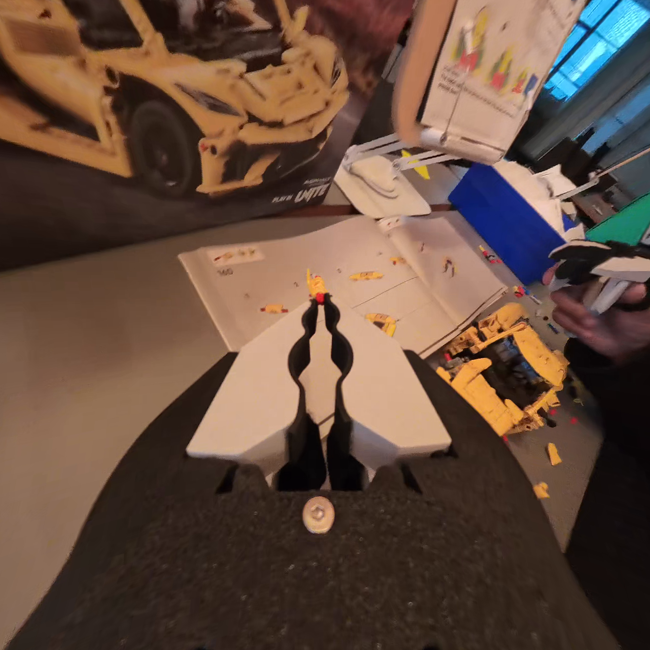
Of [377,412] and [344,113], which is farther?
[344,113]

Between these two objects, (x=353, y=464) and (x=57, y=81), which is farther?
(x=353, y=464)

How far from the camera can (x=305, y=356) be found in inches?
4.14

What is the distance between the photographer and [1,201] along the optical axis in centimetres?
14.4

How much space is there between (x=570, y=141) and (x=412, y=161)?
6.613 metres

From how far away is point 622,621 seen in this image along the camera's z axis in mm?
227

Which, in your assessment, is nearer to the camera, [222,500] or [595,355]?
[222,500]

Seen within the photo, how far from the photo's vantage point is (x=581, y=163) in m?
3.182

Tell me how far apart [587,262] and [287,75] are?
1.169 ft

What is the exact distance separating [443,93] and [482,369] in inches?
11.89

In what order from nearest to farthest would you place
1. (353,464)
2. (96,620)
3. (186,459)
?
(96,620)
(186,459)
(353,464)

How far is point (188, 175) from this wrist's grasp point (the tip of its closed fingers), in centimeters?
15.3

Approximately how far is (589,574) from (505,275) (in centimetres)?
47.9

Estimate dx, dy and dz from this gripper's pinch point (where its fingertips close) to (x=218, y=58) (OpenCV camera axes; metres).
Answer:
(-0.064, -0.146, 0.011)

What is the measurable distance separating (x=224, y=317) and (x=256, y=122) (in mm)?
154

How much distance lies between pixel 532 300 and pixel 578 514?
1.296 ft

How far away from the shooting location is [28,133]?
132 mm

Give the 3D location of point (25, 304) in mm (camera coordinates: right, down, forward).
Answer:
(-187, -13, 170)

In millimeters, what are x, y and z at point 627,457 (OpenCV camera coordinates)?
(415, 182, 374)

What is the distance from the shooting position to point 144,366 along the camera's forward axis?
183 millimetres

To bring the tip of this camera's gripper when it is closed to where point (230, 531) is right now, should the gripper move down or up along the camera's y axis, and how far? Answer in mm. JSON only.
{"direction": "down", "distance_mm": 50}

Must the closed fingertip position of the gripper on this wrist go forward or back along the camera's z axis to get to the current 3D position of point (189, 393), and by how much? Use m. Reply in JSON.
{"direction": "back", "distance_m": 0.073}

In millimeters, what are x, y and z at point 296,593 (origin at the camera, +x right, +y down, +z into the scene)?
(-4, 40, 41)

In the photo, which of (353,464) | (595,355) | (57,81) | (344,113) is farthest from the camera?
(595,355)

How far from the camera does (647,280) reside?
0.269 m

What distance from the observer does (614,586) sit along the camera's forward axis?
244mm

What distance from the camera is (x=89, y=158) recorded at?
0.514 feet
